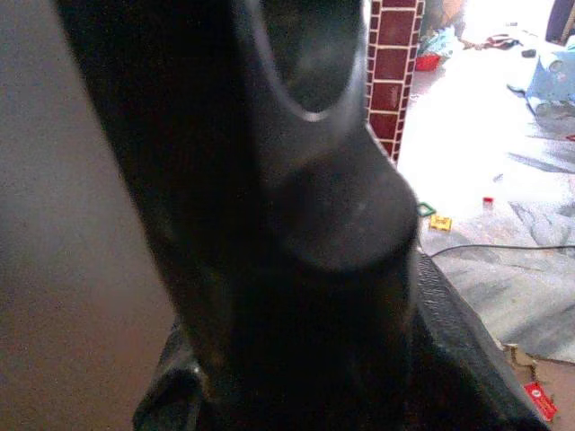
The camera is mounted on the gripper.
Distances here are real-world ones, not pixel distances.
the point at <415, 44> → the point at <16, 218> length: 538 mm
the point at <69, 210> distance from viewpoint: 370 mm
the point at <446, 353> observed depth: 55 mm
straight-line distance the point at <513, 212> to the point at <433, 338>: 1479 mm
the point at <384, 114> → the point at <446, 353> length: 594 mm
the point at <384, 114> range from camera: 605 mm
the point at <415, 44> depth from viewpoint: 539 mm
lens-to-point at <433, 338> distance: 58 mm
